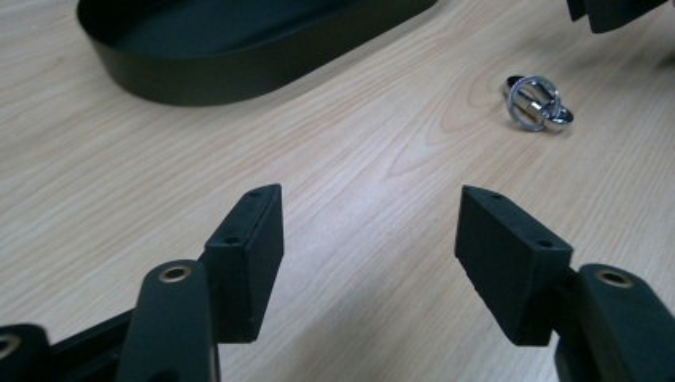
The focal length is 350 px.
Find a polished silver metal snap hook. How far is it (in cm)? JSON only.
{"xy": [532, 94], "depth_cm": 19.8}
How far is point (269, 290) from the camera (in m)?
0.086
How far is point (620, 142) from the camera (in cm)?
18.3
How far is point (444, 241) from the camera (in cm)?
14.6
